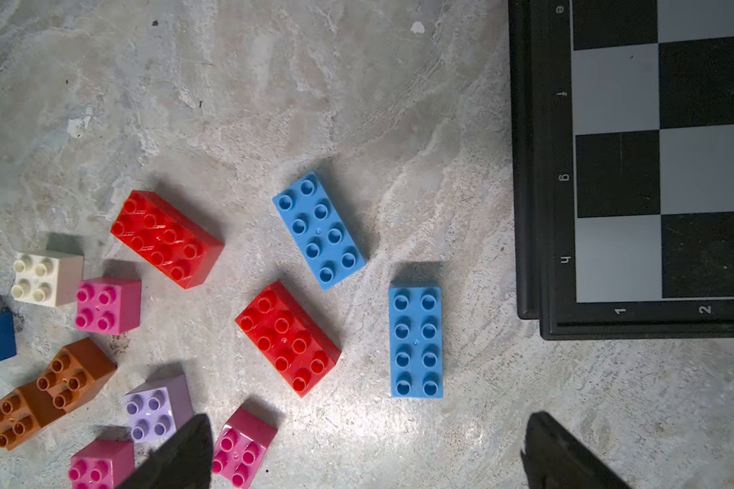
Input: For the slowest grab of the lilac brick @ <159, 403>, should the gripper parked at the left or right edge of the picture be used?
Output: Right.
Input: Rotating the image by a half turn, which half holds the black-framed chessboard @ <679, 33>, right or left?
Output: Left.
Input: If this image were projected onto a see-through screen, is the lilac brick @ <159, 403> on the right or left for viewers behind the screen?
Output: Right.
